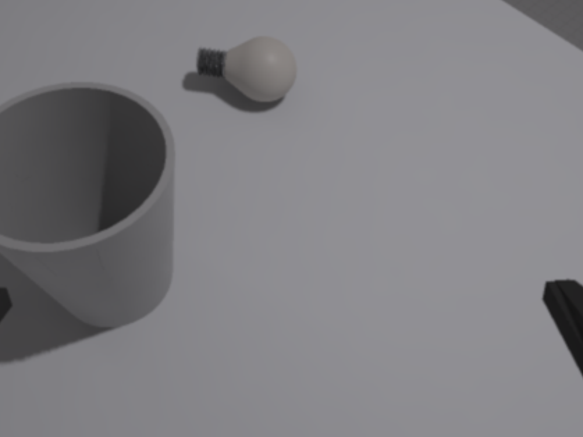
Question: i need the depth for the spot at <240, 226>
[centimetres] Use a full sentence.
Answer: The spot at <240, 226> has a depth from the camera of 30.2 centimetres.

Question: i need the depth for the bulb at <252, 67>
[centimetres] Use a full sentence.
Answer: The bulb at <252, 67> has a depth from the camera of 31.8 centimetres.

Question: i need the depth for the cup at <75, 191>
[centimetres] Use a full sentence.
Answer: The cup at <75, 191> has a depth from the camera of 26.2 centimetres.

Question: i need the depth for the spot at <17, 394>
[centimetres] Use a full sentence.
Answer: The spot at <17, 394> has a depth from the camera of 25.4 centimetres.

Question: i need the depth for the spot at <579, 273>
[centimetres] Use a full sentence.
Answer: The spot at <579, 273> has a depth from the camera of 29.7 centimetres.

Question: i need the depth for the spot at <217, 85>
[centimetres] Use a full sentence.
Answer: The spot at <217, 85> has a depth from the camera of 35.2 centimetres.

